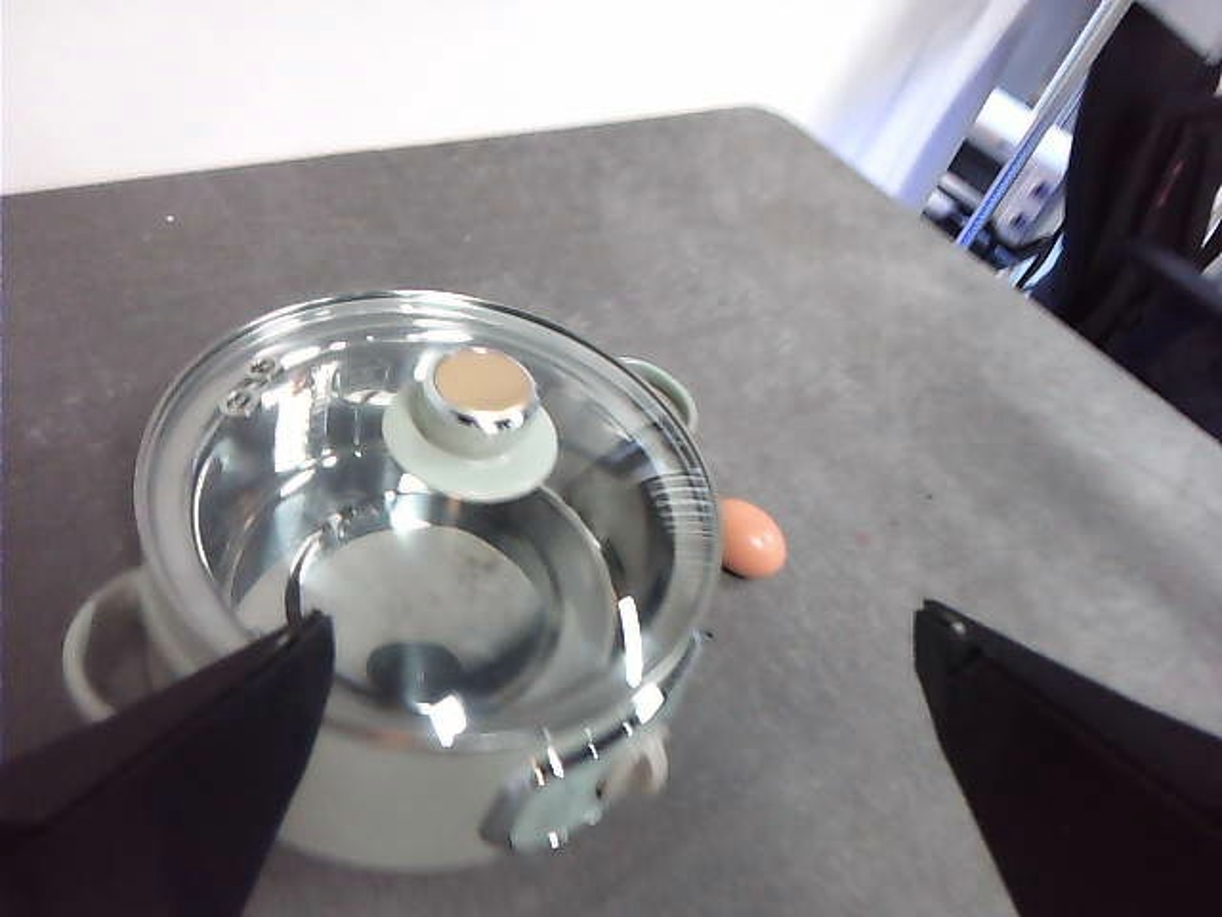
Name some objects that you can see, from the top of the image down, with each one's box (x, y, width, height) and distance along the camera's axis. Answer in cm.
glass pot lid: [136, 292, 584, 455], 49.1 cm
brown egg: [720, 499, 67, 80], 54.2 cm

